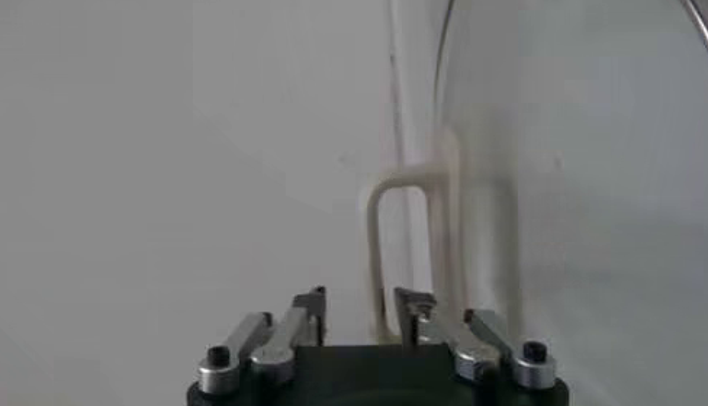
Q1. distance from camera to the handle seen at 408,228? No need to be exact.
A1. about 57 centimetres

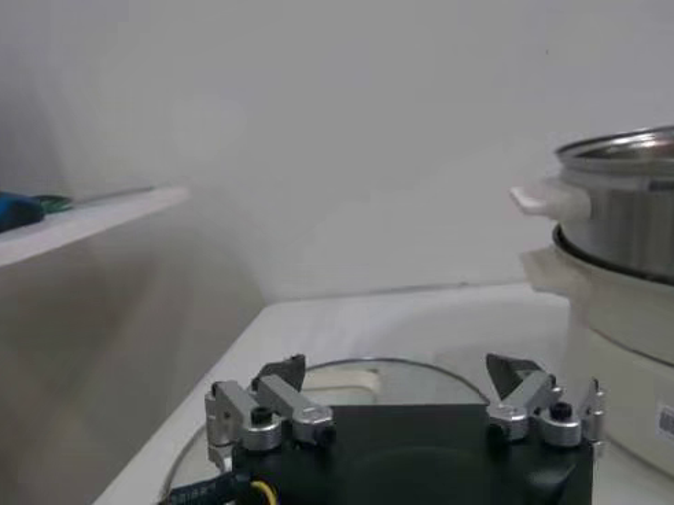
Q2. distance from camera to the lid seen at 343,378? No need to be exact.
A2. about 36 centimetres

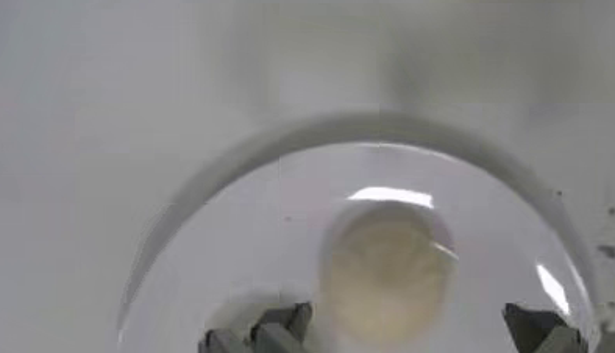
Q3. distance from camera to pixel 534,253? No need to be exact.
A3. about 33 centimetres

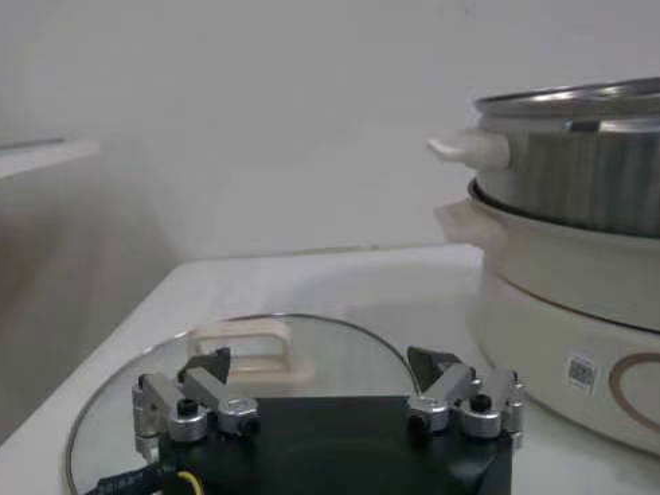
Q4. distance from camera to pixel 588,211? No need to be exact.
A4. about 26 centimetres

